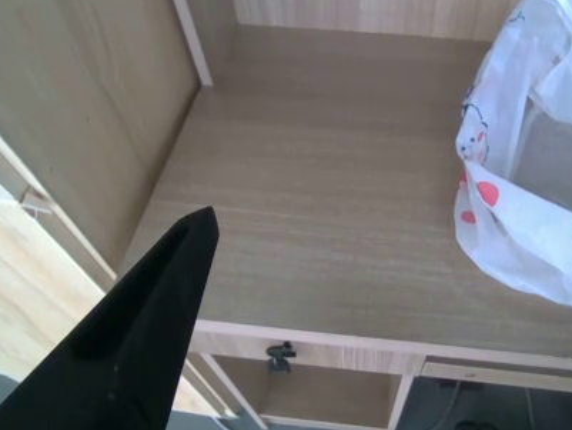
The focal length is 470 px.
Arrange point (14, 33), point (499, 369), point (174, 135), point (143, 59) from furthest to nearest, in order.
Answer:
point (174, 135), point (143, 59), point (499, 369), point (14, 33)

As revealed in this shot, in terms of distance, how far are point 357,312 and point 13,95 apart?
12.53 inches

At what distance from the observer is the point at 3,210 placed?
0.42 metres

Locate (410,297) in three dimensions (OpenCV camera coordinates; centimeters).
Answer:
(11.7, 7.8, 43.2)

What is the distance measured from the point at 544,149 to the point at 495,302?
0.699 feet

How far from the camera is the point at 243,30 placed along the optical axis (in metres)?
0.71

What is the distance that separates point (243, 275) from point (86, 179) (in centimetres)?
16.6

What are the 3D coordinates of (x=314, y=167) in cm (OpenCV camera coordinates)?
(3.4, -5.2, 54.0)

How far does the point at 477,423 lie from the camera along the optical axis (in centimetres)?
97.7

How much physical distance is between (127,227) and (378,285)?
27.5 centimetres

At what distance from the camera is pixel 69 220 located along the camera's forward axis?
448 millimetres

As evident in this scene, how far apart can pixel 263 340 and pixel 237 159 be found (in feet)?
0.69

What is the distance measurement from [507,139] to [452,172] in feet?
0.23

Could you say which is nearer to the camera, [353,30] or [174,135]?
[174,135]

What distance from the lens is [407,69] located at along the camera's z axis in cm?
63.2

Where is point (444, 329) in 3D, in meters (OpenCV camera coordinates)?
(0.143, 0.104, 0.409)

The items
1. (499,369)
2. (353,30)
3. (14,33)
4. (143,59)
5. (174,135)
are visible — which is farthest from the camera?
(353,30)

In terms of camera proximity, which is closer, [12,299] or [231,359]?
[12,299]

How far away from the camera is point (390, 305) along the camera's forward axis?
16.89 inches

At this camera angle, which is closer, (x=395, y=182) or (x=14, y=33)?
(x=14, y=33)

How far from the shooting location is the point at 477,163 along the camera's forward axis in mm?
427

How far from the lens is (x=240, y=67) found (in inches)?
25.89

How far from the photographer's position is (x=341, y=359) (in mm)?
518
